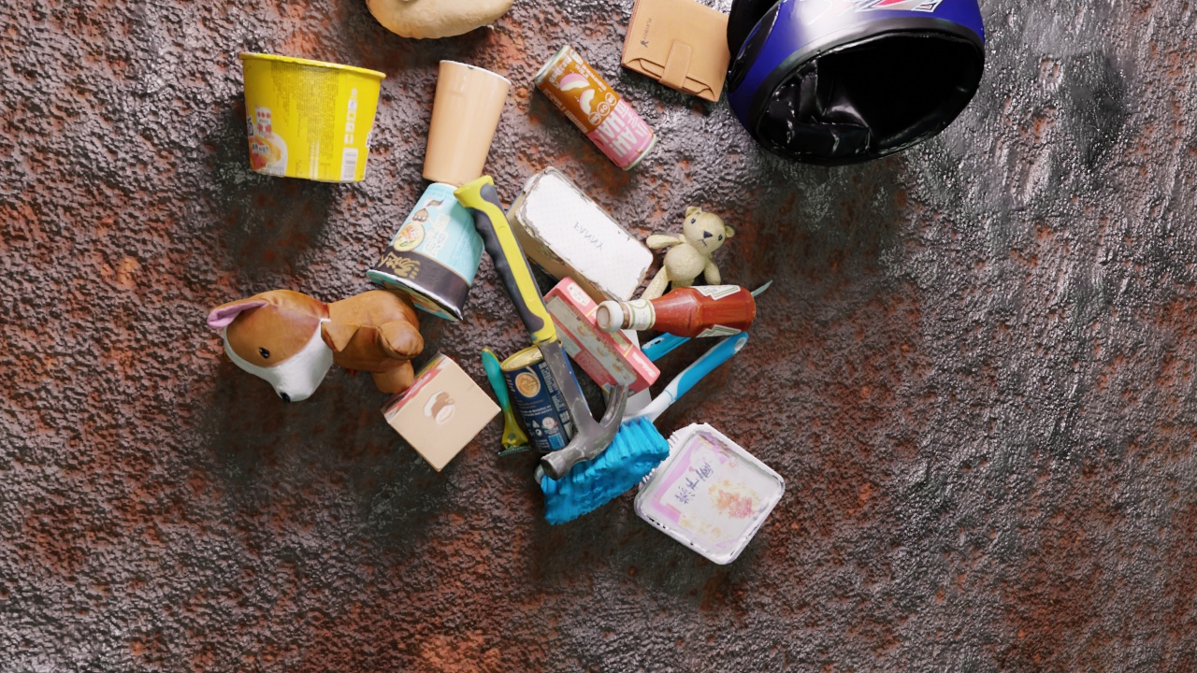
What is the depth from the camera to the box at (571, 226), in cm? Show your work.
Opposite edges: (518, 195), (633, 295)
Real span across the line of sight ≈ 17.3 cm
Span in the image = √((633 - 518)² + (295 - 195)²) = 152 px
Focal length ≈ 860 px
Depth = focal length · real span / span in the image = 860 · 17.3 / 152 = 97.9 cm
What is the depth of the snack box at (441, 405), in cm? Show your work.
Opposite edges: (407, 442), (471, 378)
Real span across the line of sight ≈ 9.8 cm
Span in the image = √((471 - 407)² + (442 - 378)²) = 91 px
Depth = focal length · real span / span in the image = 860 · 9.8 / 91 = 92.6 cm
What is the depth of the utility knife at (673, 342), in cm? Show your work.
Opposite edges: (645, 354), (771, 281)
Real span across the line of sight ≈ 18.1 cm
Span in the image = √((771 - 645)² + (354 - 281)²) = 146 px
Depth = focal length · real span / span in the image = 860 · 18.1 / 146 = 106.6 cm
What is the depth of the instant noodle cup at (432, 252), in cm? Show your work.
Opposite edges: (454, 187), (383, 285)
Real span across the line of sight ≈ 12.9 cm
Span in the image = √((454 - 383)² + (285 - 187)²) = 121 px
Depth = focal length · real span / span in the image = 860 · 12.9 / 121 = 91.7 cm
